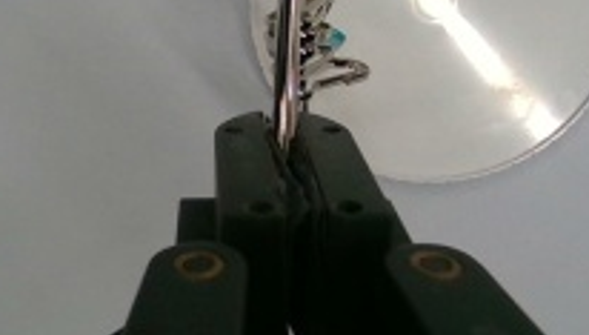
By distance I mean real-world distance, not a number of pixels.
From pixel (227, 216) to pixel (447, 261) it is 2.8cm.
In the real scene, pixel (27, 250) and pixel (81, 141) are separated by 7.0cm, point to point.
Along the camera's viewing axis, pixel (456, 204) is 32.0cm out.
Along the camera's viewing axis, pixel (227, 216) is 8.1cm out.
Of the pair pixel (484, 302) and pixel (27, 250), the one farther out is pixel (27, 250).
